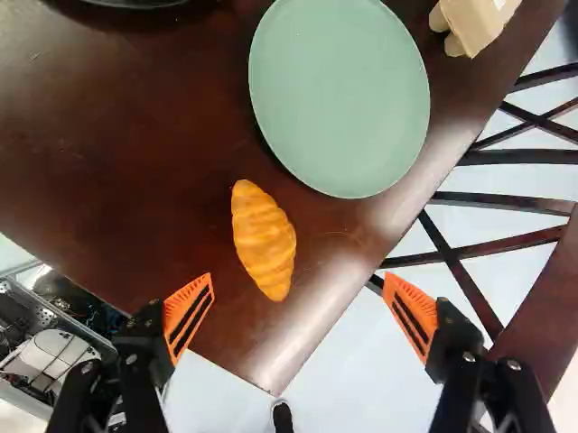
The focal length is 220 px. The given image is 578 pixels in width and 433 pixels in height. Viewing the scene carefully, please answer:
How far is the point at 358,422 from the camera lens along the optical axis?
4.396 feet

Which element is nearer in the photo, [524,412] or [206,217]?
[524,412]

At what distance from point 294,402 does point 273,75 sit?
148.3 centimetres

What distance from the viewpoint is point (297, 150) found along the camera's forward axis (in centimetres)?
26.0

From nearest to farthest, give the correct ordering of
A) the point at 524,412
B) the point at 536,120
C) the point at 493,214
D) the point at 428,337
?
1. the point at 524,412
2. the point at 428,337
3. the point at 536,120
4. the point at 493,214

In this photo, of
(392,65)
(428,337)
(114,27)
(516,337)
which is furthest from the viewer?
(516,337)

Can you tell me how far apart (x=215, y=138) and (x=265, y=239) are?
12.5 cm

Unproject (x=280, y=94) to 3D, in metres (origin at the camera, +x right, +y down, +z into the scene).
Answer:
(-0.020, -0.151, 0.247)

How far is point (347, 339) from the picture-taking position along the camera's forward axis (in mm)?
1242

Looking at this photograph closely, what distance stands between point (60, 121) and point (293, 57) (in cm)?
24.1

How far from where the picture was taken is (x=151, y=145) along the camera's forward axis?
216 mm

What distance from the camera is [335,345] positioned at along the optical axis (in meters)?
1.220

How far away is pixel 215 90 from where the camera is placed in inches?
9.07

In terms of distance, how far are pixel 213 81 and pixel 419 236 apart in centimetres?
141.0

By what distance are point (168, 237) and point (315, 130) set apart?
0.691 feet

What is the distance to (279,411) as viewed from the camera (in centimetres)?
113.0

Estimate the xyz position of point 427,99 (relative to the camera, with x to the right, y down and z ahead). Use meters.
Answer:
(0.186, -0.181, 0.305)

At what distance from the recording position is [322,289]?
29.8 cm

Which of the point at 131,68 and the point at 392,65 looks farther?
the point at 392,65

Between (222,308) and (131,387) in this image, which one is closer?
(131,387)

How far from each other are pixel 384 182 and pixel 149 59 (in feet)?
0.981

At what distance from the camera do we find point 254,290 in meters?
0.266

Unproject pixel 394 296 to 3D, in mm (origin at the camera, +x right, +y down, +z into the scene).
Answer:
(72, 53, 160)
